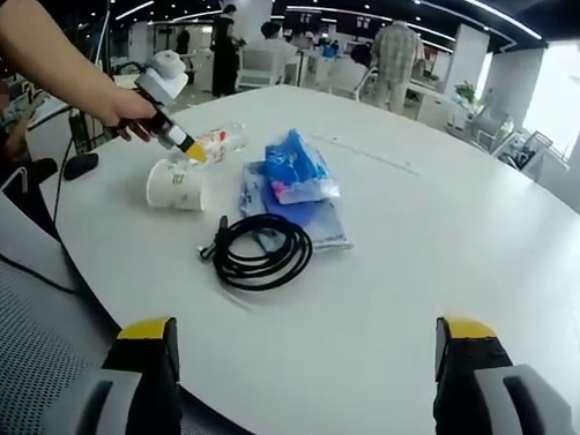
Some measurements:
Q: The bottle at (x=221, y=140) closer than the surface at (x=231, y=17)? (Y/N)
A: Y
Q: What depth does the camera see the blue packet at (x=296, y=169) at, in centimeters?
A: 36.6 centimeters
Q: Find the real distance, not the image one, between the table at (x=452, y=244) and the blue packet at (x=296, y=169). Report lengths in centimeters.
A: 28.2 centimeters
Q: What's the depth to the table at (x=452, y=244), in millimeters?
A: 331 millimeters
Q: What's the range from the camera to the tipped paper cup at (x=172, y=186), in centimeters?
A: 29.9 centimeters
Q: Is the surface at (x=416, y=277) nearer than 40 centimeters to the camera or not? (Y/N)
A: Y
